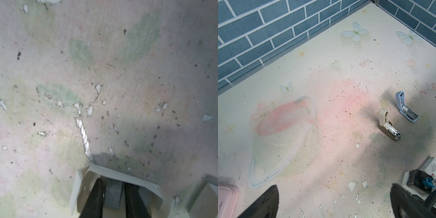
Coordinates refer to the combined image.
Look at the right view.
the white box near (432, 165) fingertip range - 37.0 cm
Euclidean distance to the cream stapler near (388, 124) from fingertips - 31.9 cm
